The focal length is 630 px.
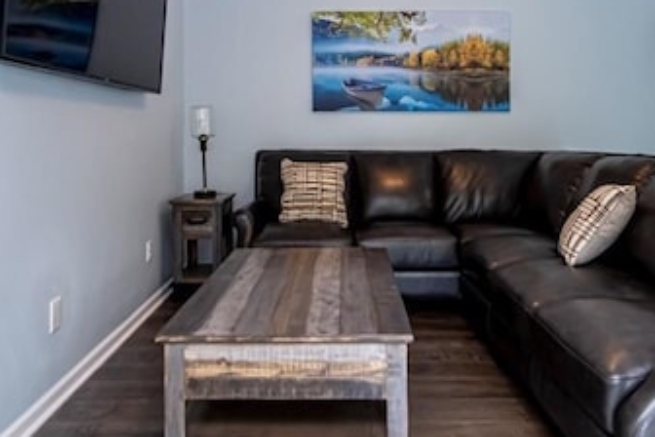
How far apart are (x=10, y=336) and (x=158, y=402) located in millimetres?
632

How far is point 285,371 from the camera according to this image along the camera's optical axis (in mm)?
1869

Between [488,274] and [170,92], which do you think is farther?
[170,92]

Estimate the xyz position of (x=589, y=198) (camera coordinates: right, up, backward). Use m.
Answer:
(1.18, 0.10, -2.90)

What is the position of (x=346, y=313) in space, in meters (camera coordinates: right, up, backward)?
(0.06, -0.29, -2.05)

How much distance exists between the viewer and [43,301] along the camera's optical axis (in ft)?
7.81

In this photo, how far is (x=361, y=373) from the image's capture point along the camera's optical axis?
1884 millimetres

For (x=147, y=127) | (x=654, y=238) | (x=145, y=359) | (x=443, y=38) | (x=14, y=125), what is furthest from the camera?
(x=443, y=38)

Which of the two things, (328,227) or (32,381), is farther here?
(328,227)

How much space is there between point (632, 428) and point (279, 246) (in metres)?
2.21

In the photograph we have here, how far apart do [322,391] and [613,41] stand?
13.0 ft

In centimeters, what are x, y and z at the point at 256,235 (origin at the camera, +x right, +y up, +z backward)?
(-42, -9, -379)

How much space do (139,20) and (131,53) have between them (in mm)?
173

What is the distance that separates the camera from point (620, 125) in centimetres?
477

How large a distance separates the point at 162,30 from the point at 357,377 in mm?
2325

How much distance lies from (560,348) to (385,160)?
94.9 inches

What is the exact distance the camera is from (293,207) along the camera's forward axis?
13.5 ft

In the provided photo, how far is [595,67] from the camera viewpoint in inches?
185

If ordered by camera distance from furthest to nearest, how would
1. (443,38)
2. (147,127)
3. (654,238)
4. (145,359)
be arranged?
(443,38) → (147,127) → (145,359) → (654,238)

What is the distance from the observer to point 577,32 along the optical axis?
4.66 metres

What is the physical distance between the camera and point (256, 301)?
7.15 ft

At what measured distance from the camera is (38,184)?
2.29 meters

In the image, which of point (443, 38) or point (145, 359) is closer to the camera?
point (145, 359)
